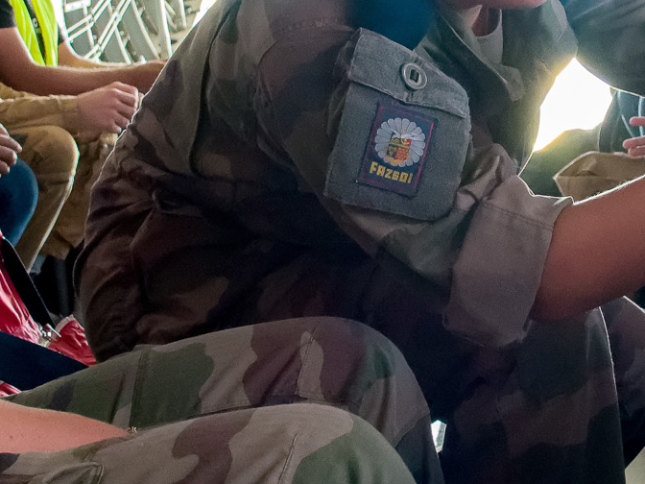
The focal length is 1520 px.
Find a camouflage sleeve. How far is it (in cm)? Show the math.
Location: (400, 164)
Edge pixels: (247, 3), (531, 310)
Size in the image = √((531 − 247)² + (310 − 3)²) = 418 px
Actual size ≈ 32.6 cm
Distance from the camera = focal length × actual size ÷ size in the image = 1520 × 32.6 ÷ 418 = 118.5 cm
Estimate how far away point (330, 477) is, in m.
0.961
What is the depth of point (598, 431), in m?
1.420
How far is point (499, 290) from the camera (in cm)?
116.9
